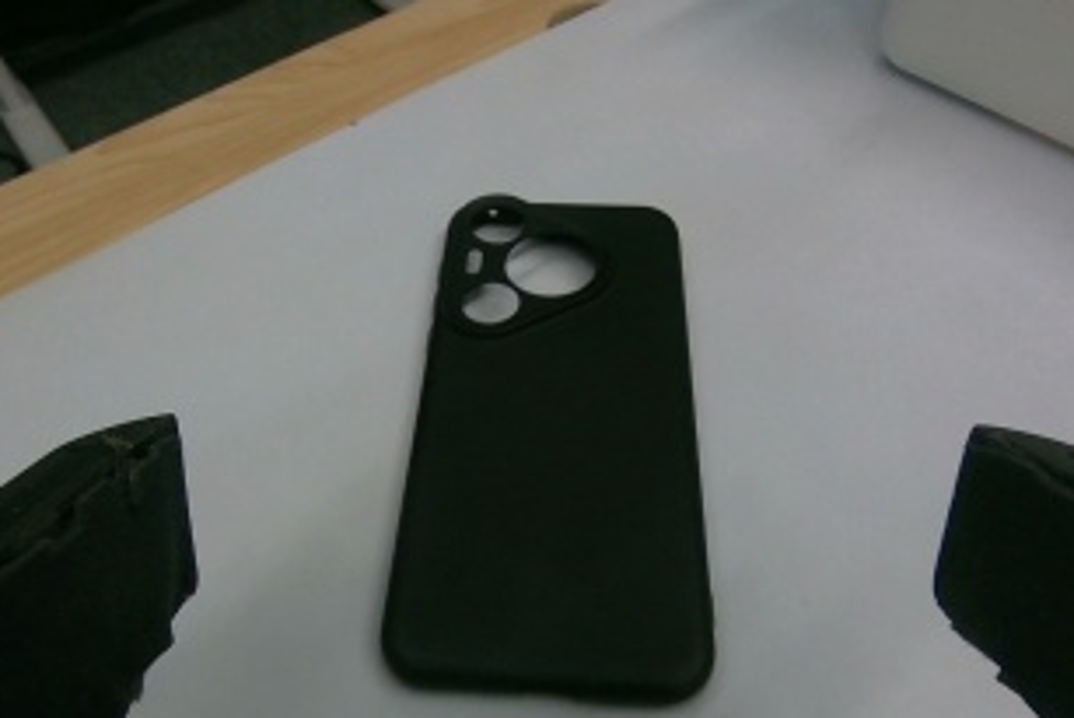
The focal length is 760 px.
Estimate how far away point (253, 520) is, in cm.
20.5
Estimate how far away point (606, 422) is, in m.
0.21
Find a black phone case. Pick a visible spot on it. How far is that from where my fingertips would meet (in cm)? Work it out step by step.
Where the fingertips would meet: pixel (558, 471), depth ≈ 11.4 cm
Black phone case: pixel (547, 600), depth ≈ 17.9 cm
Ahead = object depth - fingertip depth = 17.9 - 11.4 = 6.5 cm
Right of the fingertips ≈ 0.3 cm
Down from the fingertips ≈ 3.5 cm
Distance = √(ahead² + right² + down²) = √(6.5² + 0.3² + 3.5²) = 7.4 cm
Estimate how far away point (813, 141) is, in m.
0.29
